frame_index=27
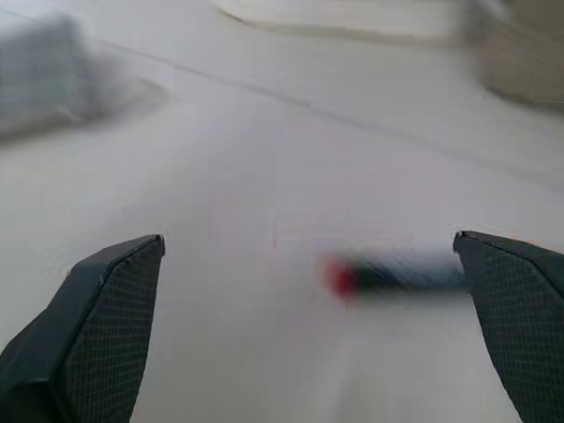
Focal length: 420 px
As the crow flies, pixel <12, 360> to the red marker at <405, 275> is 6.4in.
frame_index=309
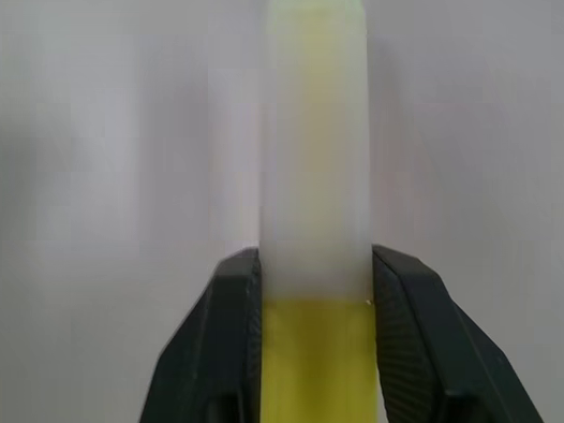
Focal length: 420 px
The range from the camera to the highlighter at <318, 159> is 3.5in.
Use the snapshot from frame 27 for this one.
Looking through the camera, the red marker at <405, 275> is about 7.4in away.
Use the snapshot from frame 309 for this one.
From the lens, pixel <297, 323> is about 3.3in away.
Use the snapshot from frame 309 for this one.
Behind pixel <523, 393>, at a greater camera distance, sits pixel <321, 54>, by 1.3in.
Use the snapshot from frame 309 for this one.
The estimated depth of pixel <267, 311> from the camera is 3.3in.
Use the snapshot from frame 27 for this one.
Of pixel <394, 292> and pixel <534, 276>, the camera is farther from pixel <394, 292>.
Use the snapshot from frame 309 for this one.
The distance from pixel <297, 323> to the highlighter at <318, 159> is 1.3in.
